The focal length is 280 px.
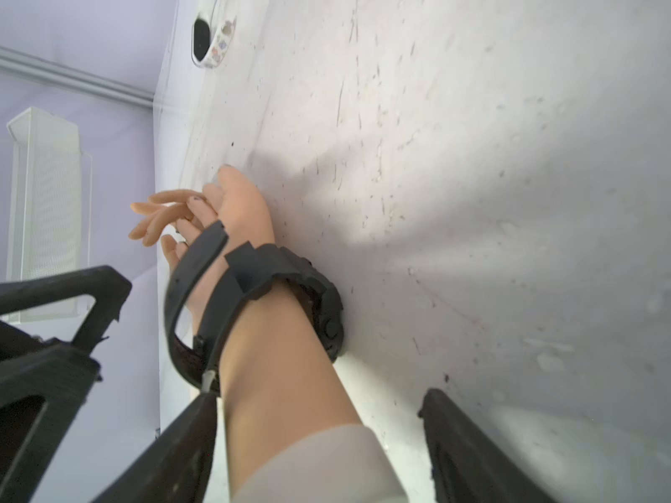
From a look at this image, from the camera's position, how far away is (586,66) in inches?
2.95

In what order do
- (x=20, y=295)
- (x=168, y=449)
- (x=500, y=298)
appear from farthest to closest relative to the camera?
(x=20, y=295), (x=500, y=298), (x=168, y=449)

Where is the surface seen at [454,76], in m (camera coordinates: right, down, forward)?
(0.041, -0.057, 0.100)

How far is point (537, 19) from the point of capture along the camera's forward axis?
0.082 metres

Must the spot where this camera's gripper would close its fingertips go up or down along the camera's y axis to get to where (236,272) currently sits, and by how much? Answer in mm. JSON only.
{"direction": "up", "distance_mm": 40}

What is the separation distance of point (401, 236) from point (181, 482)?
0.102m

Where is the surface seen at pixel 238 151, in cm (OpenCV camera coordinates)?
(-8.8, -8.4, 24.7)

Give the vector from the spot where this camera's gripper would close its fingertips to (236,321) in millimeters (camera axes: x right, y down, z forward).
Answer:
(-37, -21, 24)

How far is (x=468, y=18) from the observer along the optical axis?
96 mm

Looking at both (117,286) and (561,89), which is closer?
(561,89)

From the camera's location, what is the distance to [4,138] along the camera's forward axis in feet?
1.630

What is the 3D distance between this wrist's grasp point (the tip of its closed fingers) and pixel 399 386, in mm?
38

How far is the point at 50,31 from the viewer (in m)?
0.485

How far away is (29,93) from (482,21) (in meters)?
0.844

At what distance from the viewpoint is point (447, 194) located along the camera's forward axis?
4.01 inches

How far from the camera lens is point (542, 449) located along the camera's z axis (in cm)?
8.2

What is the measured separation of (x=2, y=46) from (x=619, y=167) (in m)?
0.904

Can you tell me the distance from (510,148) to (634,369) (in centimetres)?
5.9

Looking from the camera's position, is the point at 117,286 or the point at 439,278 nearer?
the point at 439,278

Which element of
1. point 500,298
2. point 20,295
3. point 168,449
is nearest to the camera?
point 168,449

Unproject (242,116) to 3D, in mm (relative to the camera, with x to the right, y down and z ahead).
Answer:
(-82, -110, 240)

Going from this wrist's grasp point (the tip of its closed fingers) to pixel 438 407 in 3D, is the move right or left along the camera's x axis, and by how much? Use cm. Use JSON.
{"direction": "right", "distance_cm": 3.6}

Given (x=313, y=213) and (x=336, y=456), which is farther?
(x=313, y=213)

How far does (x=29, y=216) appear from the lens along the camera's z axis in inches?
15.99

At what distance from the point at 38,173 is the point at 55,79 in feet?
0.912

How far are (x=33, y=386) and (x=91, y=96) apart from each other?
77.6 centimetres

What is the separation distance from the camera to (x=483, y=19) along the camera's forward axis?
0.304 feet
